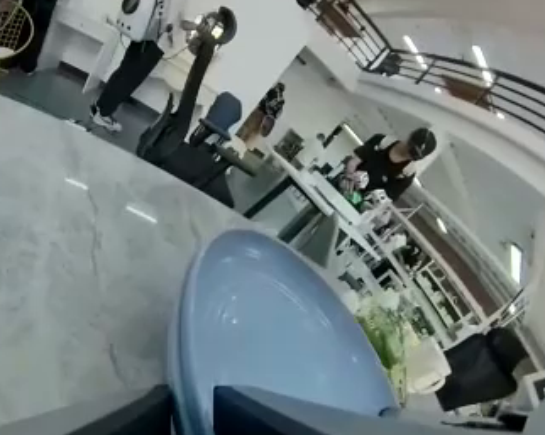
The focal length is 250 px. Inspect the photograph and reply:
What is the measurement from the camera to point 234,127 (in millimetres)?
3472

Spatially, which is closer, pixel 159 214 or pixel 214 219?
pixel 159 214

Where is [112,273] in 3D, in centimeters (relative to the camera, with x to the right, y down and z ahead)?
(-11.9, 4.0, 16.3)

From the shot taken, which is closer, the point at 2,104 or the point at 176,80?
the point at 2,104

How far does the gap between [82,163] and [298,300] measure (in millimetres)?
262

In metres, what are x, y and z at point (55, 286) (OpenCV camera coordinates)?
(-0.136, 0.041, 0.119)

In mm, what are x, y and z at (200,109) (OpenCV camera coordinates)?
(-794, -1318, 2929)

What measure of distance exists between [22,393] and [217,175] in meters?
1.154

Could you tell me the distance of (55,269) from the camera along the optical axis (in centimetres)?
12.7

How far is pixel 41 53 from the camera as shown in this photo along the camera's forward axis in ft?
5.841

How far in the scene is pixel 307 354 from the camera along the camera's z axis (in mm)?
176

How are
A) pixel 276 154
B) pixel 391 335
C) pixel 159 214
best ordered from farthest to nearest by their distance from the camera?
pixel 276 154
pixel 391 335
pixel 159 214

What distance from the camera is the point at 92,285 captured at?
0.143 metres

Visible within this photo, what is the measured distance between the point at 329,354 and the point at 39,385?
7.84 inches

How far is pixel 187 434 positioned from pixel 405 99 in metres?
4.929

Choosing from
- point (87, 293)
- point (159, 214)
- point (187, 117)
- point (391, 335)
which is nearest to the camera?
point (87, 293)

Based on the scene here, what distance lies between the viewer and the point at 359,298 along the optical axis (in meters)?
0.469

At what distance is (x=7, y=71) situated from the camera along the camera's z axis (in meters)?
1.481

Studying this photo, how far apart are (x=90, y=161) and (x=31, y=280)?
0.178 metres

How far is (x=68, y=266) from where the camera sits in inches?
5.41

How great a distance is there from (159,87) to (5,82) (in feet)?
5.547

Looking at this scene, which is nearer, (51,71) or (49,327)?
(49,327)

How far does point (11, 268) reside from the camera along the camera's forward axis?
0.335ft
